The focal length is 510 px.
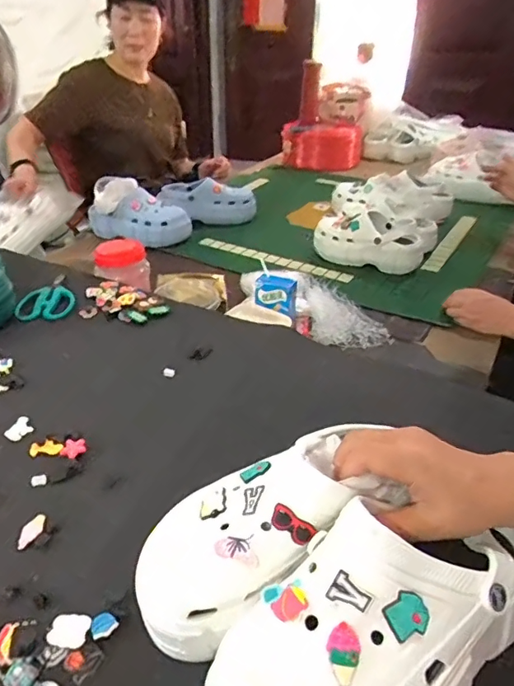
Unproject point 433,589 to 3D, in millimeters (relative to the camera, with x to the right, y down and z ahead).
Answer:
(106, 148, 308)

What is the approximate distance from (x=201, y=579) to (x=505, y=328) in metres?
0.78

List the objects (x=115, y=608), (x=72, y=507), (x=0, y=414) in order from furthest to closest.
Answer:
(x=0, y=414) > (x=72, y=507) > (x=115, y=608)

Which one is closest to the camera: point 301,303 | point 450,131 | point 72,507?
point 72,507

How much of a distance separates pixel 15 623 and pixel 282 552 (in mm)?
207

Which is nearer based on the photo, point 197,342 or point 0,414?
point 0,414

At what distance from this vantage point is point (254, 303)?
890mm

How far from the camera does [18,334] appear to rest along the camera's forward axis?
71.8 centimetres

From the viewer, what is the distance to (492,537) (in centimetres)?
36.3

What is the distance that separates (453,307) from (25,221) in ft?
3.44

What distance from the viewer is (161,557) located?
35.6 centimetres

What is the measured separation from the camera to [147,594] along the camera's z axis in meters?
0.34

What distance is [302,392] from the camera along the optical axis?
2.078 ft

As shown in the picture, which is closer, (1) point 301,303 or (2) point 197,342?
(2) point 197,342

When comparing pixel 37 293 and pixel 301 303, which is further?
pixel 301 303

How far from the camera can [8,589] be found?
397mm

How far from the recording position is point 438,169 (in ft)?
5.37

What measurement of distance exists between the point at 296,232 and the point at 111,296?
68.2cm

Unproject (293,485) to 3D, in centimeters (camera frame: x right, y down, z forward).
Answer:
(2.5, 9.7, 35.1)

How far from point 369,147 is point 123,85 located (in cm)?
96.5

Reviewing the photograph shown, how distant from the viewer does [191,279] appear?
0.96 m

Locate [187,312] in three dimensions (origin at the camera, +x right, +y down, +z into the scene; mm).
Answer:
(-104, -45, 770)

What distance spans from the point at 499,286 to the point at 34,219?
3.792 feet
